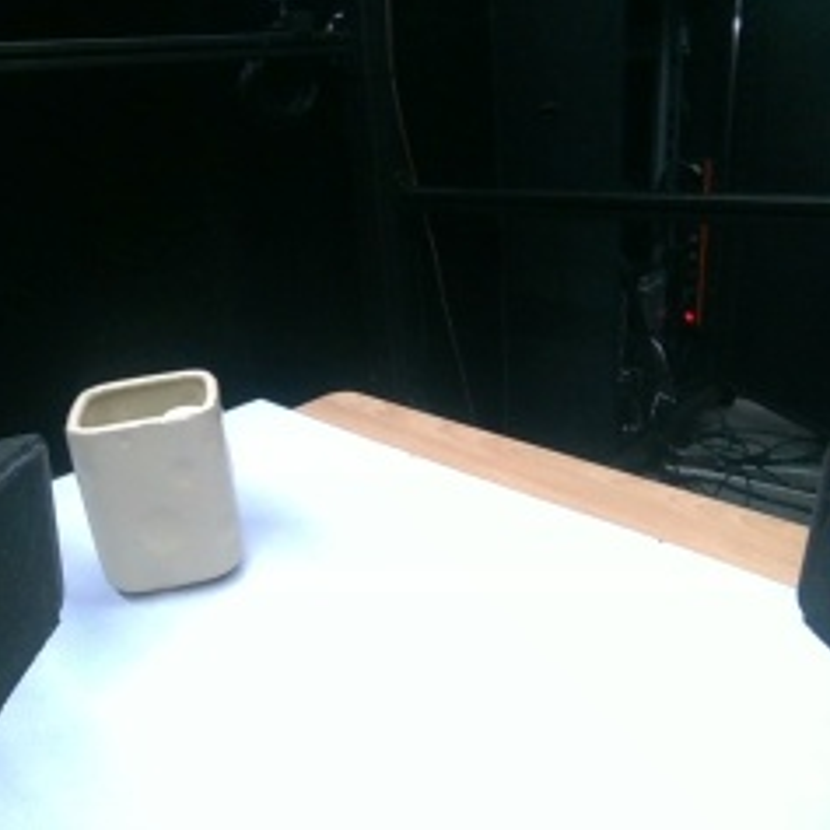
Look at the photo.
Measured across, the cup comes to 3.2 inches.
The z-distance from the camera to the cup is 16.3 inches.
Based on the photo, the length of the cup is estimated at 5.3 inches.
